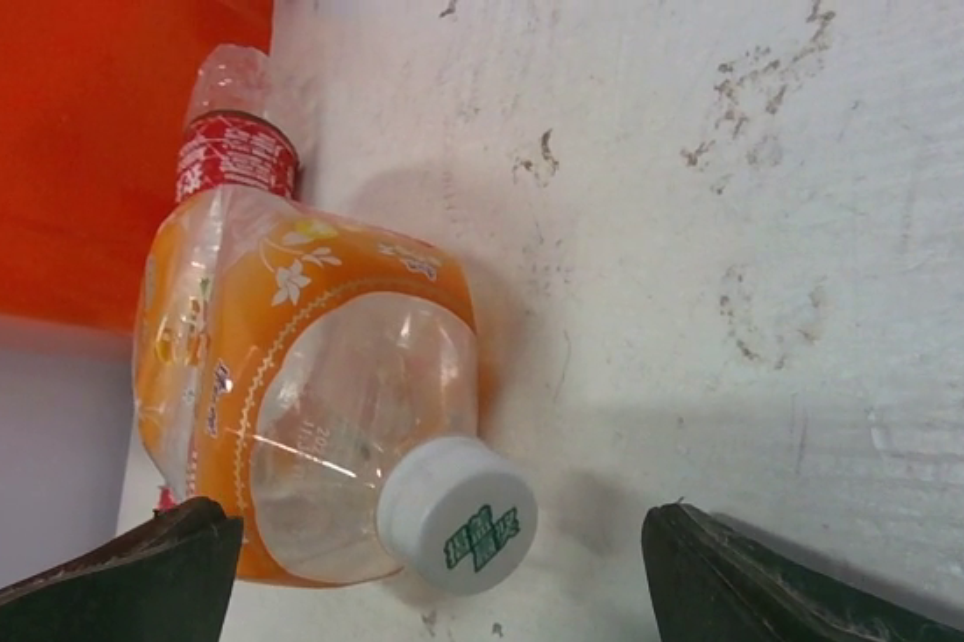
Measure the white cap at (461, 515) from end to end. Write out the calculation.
True span ≈ 3.2 cm
Edge pixels: (397, 467), (519, 560)
Span in the image = sqrt((519 - 397)^2 + (560 - 467)^2) = 153 px
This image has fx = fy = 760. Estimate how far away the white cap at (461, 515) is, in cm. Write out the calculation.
Distance from the camera = focal length * true span / span in the image = 760 * 3.2 / 153 = 15.9 cm
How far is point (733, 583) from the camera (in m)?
0.11
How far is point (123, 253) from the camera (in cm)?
40.1
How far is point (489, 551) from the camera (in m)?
0.15
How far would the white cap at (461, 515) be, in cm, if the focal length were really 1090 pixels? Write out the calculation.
Distance from the camera = focal length * true span / span in the image = 1090 * 3.2 / 153 = 22.8 cm
